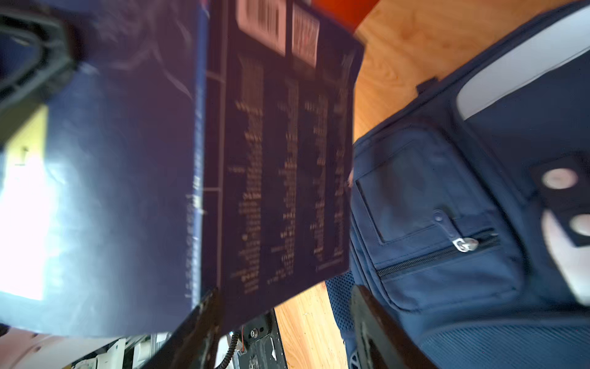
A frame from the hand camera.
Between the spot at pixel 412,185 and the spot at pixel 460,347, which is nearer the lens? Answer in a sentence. Between the spot at pixel 460,347 and the spot at pixel 412,185, the lens is nearest to the spot at pixel 460,347.
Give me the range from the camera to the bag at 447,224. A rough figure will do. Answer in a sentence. The bag at 447,224 has a depth from the camera of 198 mm.
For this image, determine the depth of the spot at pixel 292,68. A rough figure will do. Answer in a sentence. In camera coordinates, the spot at pixel 292,68 has a depth of 129 mm.
